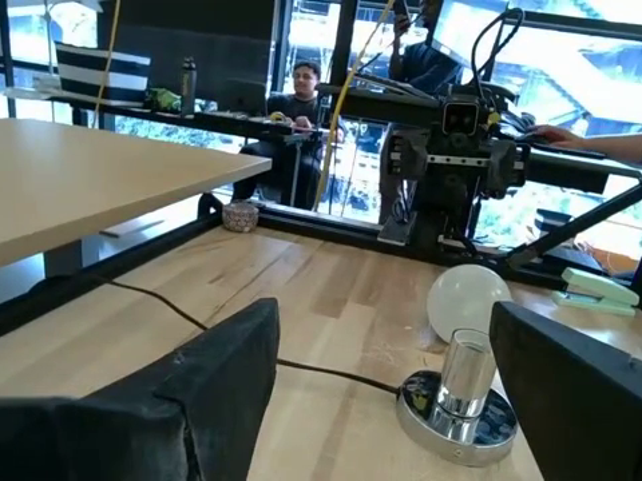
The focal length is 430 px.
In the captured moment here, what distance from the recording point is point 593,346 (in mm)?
75

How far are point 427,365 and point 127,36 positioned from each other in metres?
2.984

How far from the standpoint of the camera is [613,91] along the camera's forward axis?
6.845 feet

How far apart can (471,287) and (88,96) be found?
2582mm

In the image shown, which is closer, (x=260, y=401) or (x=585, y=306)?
(x=260, y=401)

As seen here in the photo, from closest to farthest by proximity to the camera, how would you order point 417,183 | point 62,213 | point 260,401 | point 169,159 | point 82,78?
1. point 260,401
2. point 62,213
3. point 417,183
4. point 169,159
5. point 82,78

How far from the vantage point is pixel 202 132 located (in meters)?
2.482

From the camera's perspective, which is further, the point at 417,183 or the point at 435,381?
the point at 417,183

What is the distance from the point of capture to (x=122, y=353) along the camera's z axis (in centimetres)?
40.5

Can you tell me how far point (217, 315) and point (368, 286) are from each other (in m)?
0.233

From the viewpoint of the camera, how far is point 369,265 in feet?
2.366

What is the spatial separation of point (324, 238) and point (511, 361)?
2.377 ft

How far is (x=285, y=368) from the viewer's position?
16.43 inches

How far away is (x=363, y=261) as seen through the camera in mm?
731

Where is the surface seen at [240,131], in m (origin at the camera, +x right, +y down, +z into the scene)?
(-0.436, -0.589, 2.364)

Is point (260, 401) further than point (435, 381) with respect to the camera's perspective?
No

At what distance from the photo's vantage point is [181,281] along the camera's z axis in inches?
22.34

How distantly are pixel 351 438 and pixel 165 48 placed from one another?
288.3 cm

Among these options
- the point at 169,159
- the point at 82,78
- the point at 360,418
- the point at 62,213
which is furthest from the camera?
the point at 82,78

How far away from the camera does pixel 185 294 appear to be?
53.6 centimetres

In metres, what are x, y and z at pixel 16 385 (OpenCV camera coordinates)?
(-0.240, 0.115, 0.347)

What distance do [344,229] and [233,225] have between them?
21.2 cm

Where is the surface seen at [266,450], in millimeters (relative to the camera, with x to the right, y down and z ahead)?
(-40, 155, 317)
